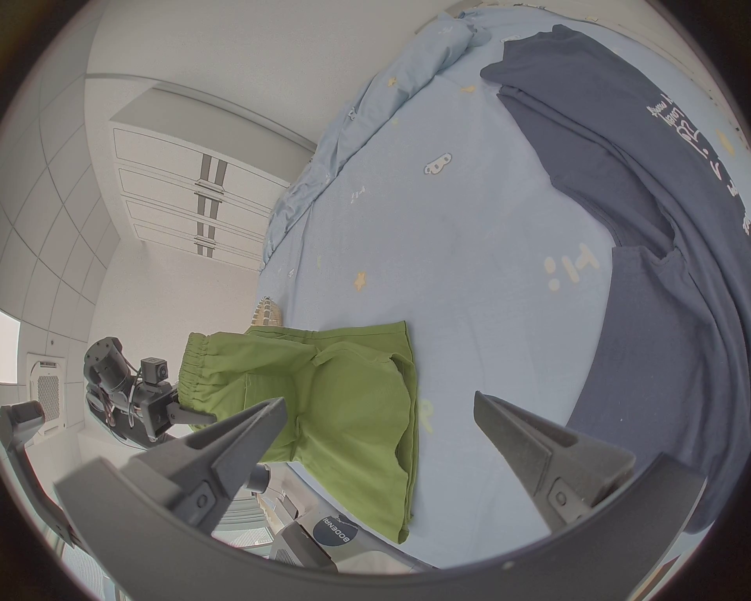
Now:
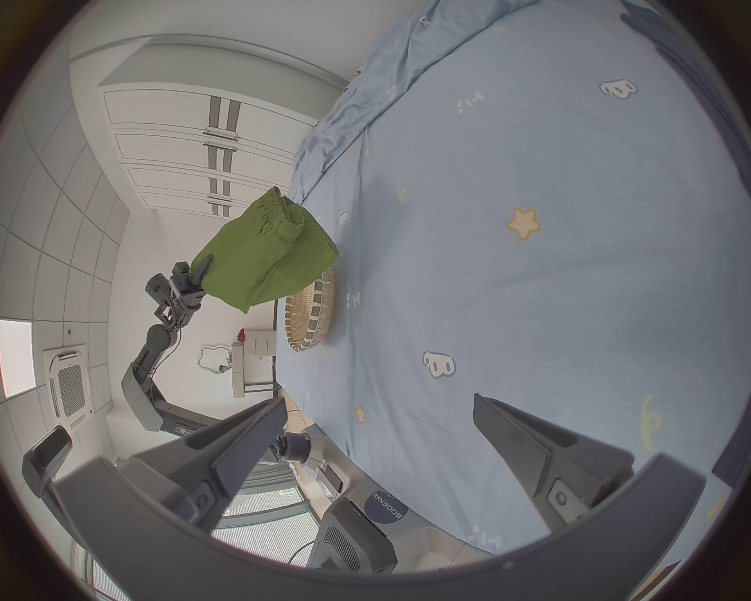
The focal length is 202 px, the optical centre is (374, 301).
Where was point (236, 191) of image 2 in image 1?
[219, 236]
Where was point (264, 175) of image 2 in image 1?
[245, 224]
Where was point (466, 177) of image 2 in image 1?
[344, 251]
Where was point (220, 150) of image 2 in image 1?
[208, 200]
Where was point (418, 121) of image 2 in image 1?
[335, 206]
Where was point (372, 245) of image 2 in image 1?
[302, 294]
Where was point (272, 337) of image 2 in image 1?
hidden
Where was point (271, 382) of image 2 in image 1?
hidden
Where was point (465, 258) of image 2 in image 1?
[336, 304]
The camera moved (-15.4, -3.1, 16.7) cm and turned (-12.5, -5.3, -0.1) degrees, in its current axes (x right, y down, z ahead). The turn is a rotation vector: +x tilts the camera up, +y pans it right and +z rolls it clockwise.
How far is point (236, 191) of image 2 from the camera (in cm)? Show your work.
Same point in image 1: (219, 236)
Lens distortion: too large to triangulate
Depth by eye ≈ 145.2 cm
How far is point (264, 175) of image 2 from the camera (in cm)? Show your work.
Same point in image 1: (245, 224)
Lens distortion: too large to triangulate
Depth by eye ≈ 132.2 cm
